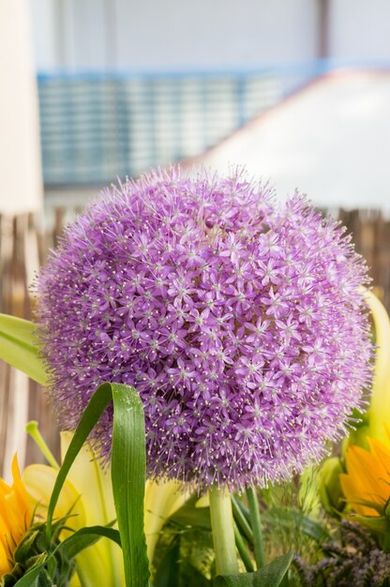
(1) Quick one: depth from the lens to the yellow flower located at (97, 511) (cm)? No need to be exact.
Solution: Around 64 centimeters.
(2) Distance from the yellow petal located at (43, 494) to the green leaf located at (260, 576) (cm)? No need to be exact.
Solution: 12 centimeters
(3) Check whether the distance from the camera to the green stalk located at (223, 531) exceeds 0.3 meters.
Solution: yes
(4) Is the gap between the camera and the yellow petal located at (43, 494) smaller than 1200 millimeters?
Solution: yes
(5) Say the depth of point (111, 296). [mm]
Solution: 558 millimeters.
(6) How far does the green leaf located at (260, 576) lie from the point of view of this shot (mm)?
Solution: I'd say 567 millimeters.
